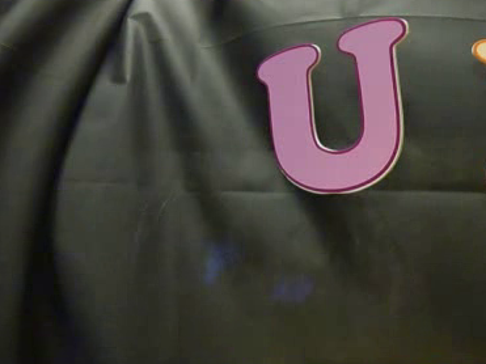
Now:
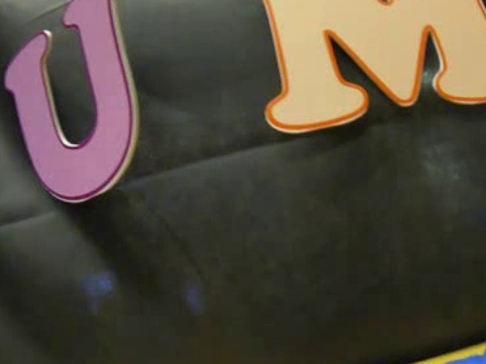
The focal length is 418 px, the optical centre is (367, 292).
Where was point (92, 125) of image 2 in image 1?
[353, 141]
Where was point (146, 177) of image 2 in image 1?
[381, 191]
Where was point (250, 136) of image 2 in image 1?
[467, 182]
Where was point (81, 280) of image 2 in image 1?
[302, 256]
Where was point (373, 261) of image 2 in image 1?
out of view
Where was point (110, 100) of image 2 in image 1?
[378, 129]
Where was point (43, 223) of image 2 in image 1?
[274, 199]
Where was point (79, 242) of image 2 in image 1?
[303, 223]
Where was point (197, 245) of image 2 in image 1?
[409, 252]
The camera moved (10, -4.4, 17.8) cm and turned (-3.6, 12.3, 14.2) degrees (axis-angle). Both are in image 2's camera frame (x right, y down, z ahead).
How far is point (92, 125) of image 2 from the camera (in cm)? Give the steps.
In image 1: (353, 141)
Lens distortion: too large to triangulate
Depth by eye ~ 37.2 cm
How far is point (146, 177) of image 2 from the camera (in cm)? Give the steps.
In image 1: (381, 191)
Lens distortion: too large to triangulate
Depth by eye ~ 42.0 cm
